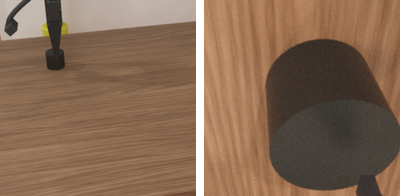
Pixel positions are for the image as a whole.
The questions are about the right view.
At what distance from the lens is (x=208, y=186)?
21.2 cm

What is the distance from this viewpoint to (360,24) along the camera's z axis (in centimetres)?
15.0

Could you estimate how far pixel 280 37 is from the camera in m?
0.149

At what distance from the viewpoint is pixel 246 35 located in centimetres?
14.6

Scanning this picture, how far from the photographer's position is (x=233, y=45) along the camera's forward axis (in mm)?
148

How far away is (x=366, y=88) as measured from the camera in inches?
5.00

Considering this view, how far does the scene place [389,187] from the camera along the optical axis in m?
0.234
